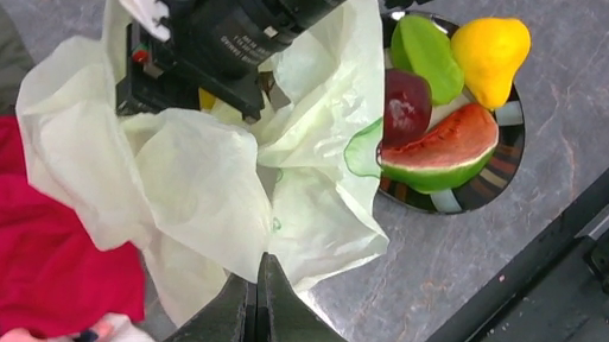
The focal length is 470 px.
viewer distance to the plate (mm): 478
the yellow pear at [489, 46] physical width (mm): 65
